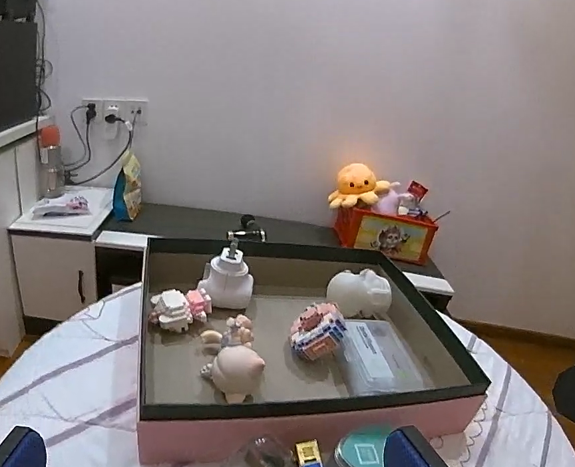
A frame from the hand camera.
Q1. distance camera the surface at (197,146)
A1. The surface at (197,146) sits about 143.8 centimetres away.

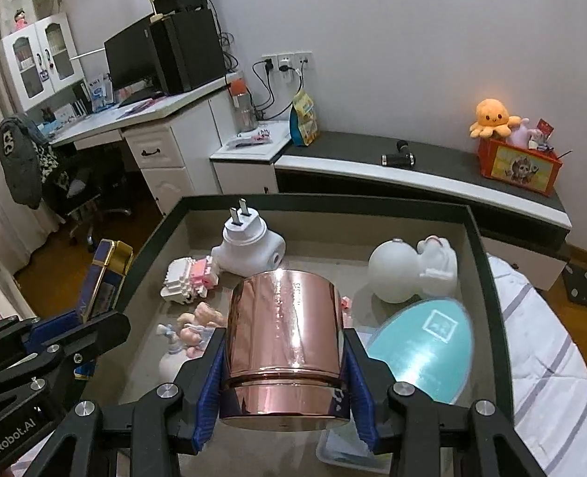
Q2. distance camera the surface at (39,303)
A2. The surface at (39,303) sits about 125.7 centimetres away.

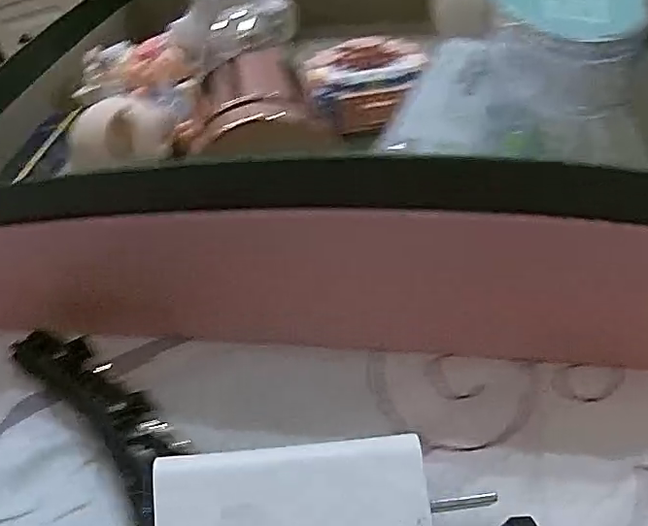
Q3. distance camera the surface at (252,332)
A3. The surface at (252,332) sits about 16.5 centimetres away.

